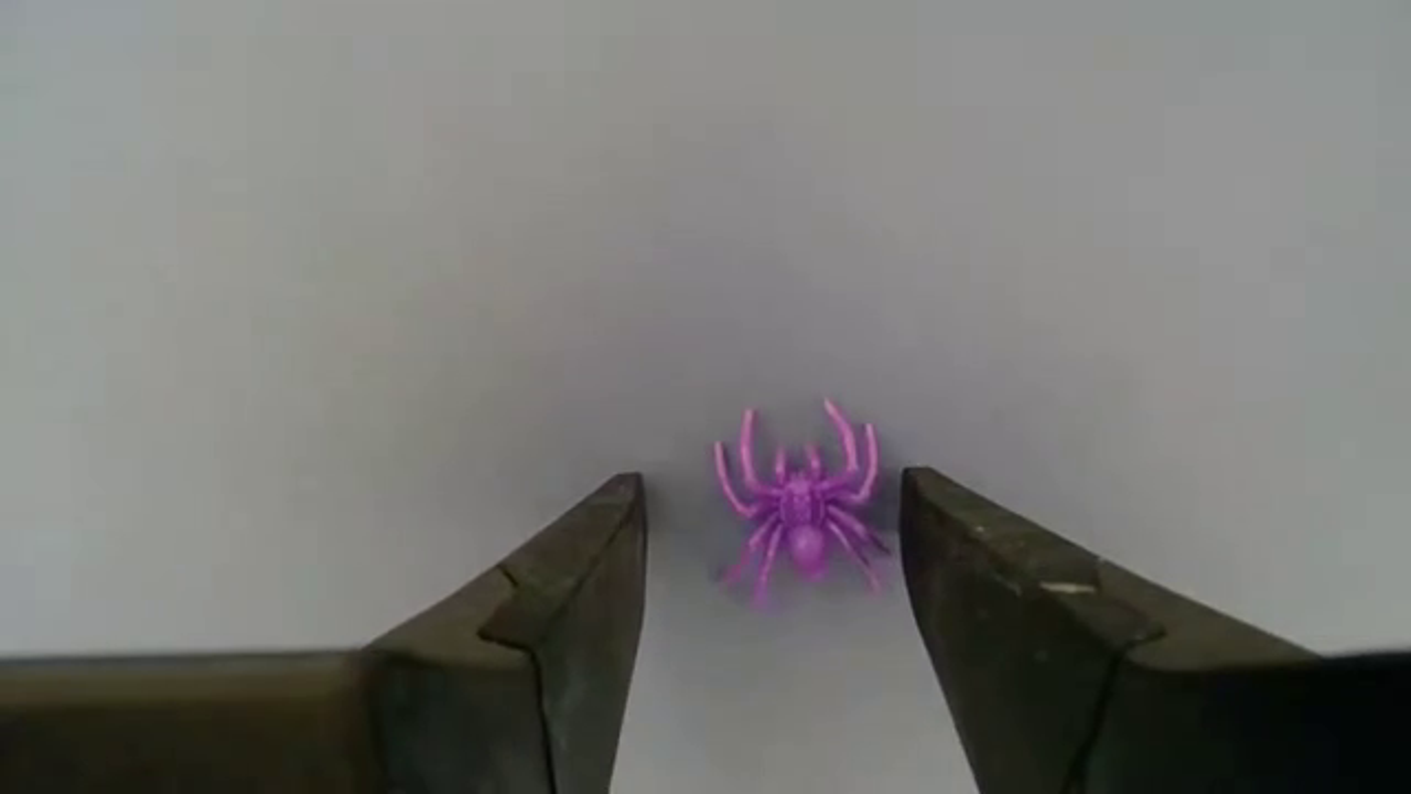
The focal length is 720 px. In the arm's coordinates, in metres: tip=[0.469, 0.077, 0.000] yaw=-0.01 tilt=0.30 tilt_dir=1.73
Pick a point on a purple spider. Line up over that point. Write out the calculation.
Purple spider: pixel (796, 506)
Spot straight below the gripper: (772, 518)
Offset right in the image ~ 0.004 m
Offset up in the image ~ 0.002 m
Image right, in the arm's axes = (cos(yaw), sin(yaw)) = (cos(-0.01), sin(-0.01)) = (1.000, -0.010)
Image up, in the arm's axes = (-sin(yaw), cos(yaw)) = (0.010, 1.000)
Move = offset right * image right + offset up * image up = 0.004 * (1.000, -0.010) + 0.002 * (0.010, 1.000) = (0.004, 0.002) m
New position = tip + move = (0.469, 0.077) + (0.004, 0.002) = (0.473, 0.079) m
Length of the move = sqrt(0.004**2 + 0.002**2) = 0.004 m
Lined up already (within 0.02 m)? 0.004 < 0.02, so yes
